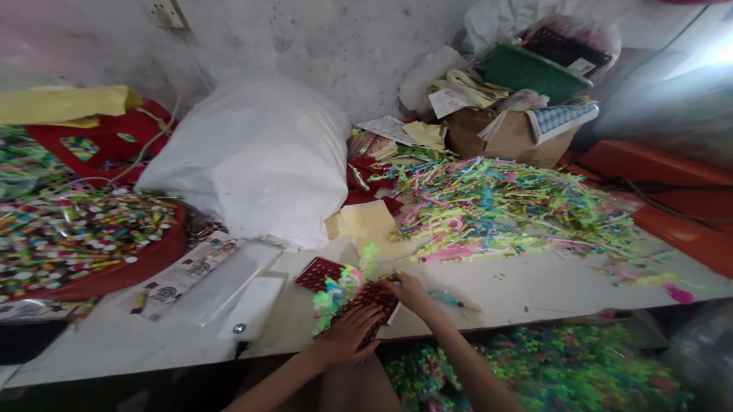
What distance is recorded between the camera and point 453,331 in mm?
301

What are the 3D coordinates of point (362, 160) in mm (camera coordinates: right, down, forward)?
(-17, -250, 882)

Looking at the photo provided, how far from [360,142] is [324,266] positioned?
83.0 cm

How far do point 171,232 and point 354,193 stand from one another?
0.512 m

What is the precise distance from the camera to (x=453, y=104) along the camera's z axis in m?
0.733

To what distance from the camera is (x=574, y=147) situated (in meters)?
1.089

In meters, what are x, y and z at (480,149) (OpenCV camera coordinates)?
(0.435, -0.285, 0.792)

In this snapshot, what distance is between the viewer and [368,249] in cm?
36.8

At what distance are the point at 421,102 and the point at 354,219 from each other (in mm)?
770

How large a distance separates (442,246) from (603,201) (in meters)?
0.627

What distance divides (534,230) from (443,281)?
0.406 metres

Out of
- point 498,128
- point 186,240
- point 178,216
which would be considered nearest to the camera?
point 178,216

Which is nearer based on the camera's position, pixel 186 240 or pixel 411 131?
pixel 186 240

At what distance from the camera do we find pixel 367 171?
2.712 feet

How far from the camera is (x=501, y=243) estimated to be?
575 millimetres

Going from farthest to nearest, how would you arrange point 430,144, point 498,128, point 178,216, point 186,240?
point 430,144 > point 498,128 > point 186,240 > point 178,216

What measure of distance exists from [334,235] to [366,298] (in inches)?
9.72

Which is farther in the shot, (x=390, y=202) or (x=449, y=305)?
(x=390, y=202)

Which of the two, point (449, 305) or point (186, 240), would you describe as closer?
point (449, 305)

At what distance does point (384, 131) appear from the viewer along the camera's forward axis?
985mm

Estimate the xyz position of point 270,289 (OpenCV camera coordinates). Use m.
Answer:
(-0.206, 0.238, 0.442)

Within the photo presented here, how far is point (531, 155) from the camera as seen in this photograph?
0.777 metres

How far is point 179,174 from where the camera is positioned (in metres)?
0.511
